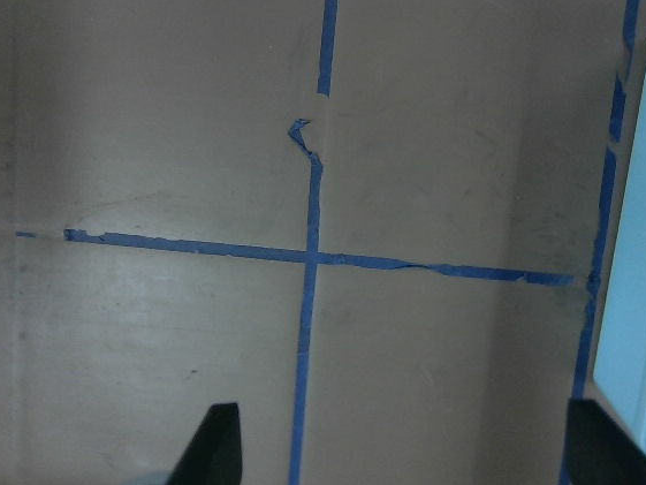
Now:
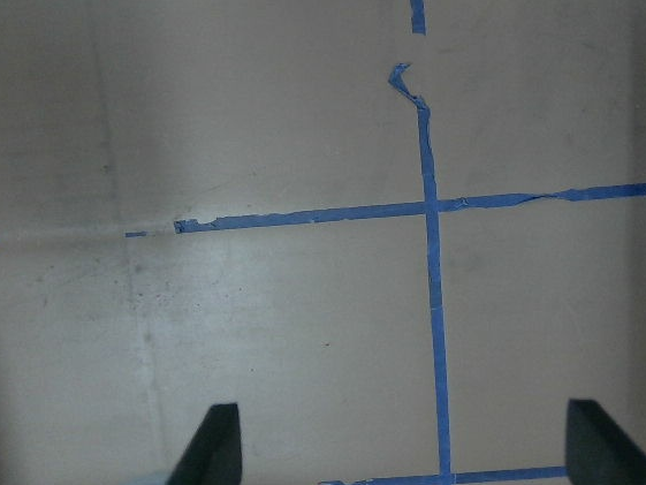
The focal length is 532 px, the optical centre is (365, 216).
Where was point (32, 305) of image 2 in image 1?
out of view
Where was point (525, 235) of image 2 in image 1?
[396, 299]
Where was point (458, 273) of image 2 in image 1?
[328, 324]
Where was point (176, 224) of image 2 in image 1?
[66, 231]
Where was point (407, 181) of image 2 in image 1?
[292, 229]
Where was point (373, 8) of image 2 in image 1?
[284, 63]
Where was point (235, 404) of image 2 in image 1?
[97, 413]
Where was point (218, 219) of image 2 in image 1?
[106, 234]
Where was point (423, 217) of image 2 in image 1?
[302, 265]
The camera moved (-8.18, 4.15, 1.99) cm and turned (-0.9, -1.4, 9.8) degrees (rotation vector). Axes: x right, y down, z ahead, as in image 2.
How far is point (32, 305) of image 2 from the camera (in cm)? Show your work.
In image 1: out of view, so can't triangulate
Depth: about 44.8 cm
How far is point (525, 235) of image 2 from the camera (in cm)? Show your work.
In image 1: (396, 299)
Lens distortion: small
Corrected for the turn = (396, 299) rotated by (0.9, 1.4, -9.8) degrees = (422, 283)
Parallax in x = 422 - 525 = -103 px
Pixels from centre = 422 - 365 = 57 px
Depth = (focal length * move right - pixels from centre * move ahead) / parallax = (532 * (-8.18) - 57 * 1.99) / (-103) = (-4351.76 - 113.43) / (-103) = -4465.19 / (-103) = 43.4 cm
